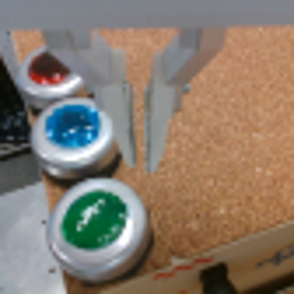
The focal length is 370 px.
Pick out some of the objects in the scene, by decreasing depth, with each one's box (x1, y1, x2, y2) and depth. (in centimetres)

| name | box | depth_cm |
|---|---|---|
| red round button | [28, 52, 70, 84] | 32.1 |
| blue round button | [46, 105, 102, 147] | 28.1 |
| green round button | [60, 189, 126, 248] | 23.7 |

